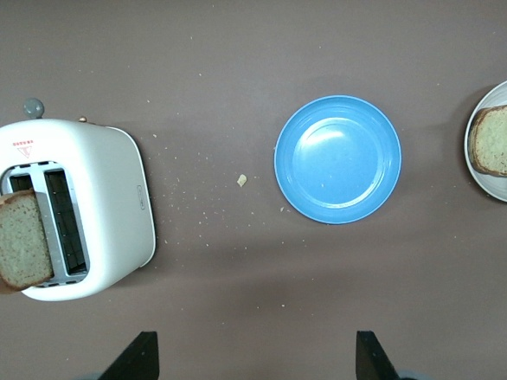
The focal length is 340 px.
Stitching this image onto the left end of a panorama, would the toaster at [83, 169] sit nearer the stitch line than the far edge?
no
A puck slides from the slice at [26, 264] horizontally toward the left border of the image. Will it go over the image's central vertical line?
no
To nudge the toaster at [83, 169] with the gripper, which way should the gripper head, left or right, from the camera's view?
left
